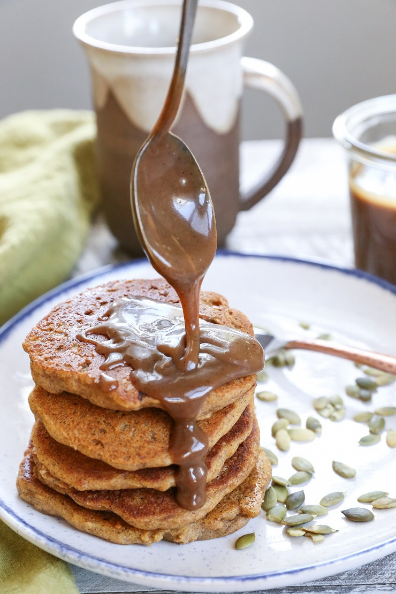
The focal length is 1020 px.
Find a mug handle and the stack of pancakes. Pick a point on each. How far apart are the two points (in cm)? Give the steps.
Mug handle: pixel (291, 116), depth ≈ 60.0 cm
Stack of pancakes: pixel (131, 435), depth ≈ 39.0 cm
Offset across the image ≈ 17.9 cm
Depth offset = 60.0 - 39.0 = 21.0 cm
Straight-line distance = sqrt(offset across the image^2 + depth offset^2) = sqrt(17.9^2 + 21.0^2) = 27.6 cm
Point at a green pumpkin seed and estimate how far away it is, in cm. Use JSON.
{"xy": [319, 529], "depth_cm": 40.3}
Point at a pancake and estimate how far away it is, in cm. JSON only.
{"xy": [130, 535], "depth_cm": 39.5}
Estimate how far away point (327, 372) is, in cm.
50.5
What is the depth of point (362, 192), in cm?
56.4
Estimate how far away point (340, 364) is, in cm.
50.9
